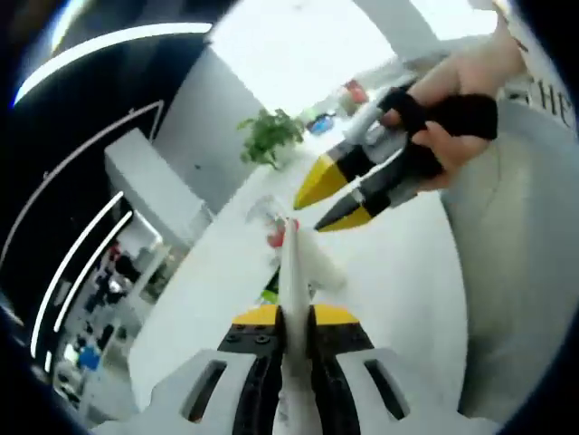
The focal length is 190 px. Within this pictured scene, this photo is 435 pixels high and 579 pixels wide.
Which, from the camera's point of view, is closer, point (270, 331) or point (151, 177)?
point (270, 331)

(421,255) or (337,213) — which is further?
(421,255)

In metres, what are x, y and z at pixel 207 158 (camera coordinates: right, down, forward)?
(-1.492, -1.019, 2.993)

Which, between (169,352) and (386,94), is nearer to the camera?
(386,94)

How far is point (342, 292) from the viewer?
262mm

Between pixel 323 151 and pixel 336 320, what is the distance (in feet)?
2.68

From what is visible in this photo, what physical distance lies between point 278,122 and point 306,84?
153.2cm

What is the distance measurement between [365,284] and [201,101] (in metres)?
3.18

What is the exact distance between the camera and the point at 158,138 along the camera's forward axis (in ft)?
9.68

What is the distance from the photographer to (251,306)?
0.35 m

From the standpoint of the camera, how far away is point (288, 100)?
2130 mm

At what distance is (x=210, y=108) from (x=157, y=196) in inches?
60.45

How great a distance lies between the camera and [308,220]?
470 mm

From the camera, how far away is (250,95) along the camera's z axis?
2.18 meters

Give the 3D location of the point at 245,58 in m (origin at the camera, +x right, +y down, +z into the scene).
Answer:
(-0.627, -2.053, 1.814)

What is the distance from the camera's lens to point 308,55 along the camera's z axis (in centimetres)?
167.4

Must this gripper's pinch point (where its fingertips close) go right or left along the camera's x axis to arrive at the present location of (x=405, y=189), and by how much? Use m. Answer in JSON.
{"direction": "right", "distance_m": 0.093}

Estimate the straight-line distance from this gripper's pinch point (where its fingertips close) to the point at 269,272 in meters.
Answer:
0.30

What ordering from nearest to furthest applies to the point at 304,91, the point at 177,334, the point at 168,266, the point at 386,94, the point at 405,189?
the point at 386,94 < the point at 405,189 < the point at 177,334 < the point at 304,91 < the point at 168,266

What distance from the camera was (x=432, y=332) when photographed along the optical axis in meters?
0.14

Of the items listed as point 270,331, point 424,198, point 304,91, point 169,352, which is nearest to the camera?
point 270,331

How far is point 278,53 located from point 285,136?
1767 millimetres

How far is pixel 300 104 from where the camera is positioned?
84.10 inches

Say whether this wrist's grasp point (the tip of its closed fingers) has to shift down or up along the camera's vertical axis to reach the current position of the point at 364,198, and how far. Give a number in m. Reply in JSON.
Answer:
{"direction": "up", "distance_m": 0.066}

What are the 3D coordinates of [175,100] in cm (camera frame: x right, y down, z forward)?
(-201.3, -197.8, 235.7)

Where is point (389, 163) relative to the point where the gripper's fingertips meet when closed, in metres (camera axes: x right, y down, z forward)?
(0.089, -0.099, 0.030)

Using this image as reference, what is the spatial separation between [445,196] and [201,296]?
669 millimetres
